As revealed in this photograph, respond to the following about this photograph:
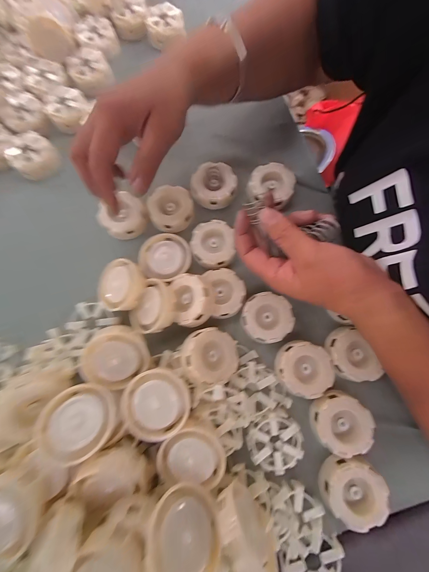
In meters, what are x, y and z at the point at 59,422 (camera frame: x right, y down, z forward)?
(-0.142, 0.125, 0.201)

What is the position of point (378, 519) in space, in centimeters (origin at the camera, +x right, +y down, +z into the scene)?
(16.8, 23.8, 22.4)

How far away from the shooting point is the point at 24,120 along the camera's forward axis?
12.60 inches

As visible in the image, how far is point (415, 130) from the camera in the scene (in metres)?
0.198

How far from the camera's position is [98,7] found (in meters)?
0.358

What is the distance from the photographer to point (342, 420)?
24.6cm

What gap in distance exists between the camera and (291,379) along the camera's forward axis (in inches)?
9.66

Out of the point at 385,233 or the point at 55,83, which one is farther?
the point at 55,83

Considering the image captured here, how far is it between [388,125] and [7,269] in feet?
1.689

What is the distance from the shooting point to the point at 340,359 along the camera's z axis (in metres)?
0.254

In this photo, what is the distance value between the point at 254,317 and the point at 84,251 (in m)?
0.304

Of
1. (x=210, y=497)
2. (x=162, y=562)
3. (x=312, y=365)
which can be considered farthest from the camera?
(x=312, y=365)

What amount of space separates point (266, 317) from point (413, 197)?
185 millimetres

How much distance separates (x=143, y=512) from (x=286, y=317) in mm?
230

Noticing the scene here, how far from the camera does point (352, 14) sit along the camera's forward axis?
20.3 centimetres

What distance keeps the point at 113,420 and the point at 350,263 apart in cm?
25.9

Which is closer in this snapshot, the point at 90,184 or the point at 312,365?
the point at 90,184

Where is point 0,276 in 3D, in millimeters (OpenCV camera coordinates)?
(-319, -14, 326)

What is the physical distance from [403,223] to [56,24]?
0.536m

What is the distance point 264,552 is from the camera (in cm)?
18.5

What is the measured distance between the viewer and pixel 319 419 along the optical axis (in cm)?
24.4

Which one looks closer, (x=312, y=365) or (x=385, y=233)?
(x=385, y=233)

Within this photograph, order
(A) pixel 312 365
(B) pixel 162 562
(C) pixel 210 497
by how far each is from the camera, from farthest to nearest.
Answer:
1. (A) pixel 312 365
2. (C) pixel 210 497
3. (B) pixel 162 562
